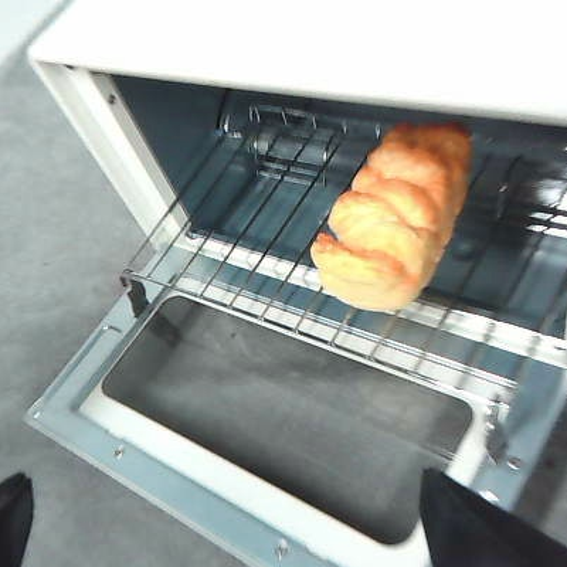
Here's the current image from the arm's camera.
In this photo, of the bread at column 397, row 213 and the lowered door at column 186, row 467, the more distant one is the lowered door.
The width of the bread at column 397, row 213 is 55 millimetres.
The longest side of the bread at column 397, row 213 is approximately 103 millimetres.
